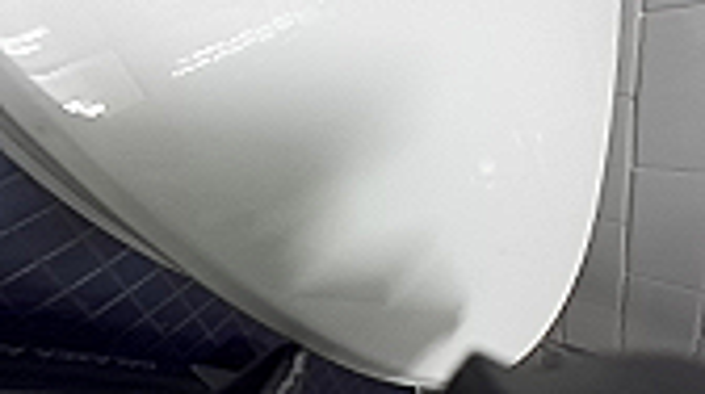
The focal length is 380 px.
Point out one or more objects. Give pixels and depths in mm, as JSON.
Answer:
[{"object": "dark blue tiled floor", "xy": [73, 282], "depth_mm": 510}]

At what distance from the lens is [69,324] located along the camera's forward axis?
0.511m

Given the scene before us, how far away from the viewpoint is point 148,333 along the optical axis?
1.928 ft

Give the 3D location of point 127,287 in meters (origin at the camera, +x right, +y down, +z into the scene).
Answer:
(-0.328, 0.119, 0.559)

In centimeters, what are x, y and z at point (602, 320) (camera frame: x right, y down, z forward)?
(40.2, 17.9, 58.8)

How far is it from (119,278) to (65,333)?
0.093 meters

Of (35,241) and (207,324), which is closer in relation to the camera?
(35,241)

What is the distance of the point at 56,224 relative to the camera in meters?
0.489

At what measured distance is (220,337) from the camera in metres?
0.677

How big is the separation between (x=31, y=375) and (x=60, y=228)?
23.2 cm

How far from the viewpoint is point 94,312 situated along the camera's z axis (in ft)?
1.741

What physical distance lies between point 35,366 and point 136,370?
0.091 m

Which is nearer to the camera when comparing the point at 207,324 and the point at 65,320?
the point at 65,320

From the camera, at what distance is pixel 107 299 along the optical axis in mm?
541

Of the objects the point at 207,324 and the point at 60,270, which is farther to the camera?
the point at 207,324

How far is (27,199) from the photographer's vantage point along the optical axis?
466mm

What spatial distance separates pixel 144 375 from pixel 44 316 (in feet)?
0.671

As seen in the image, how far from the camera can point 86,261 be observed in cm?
51.8
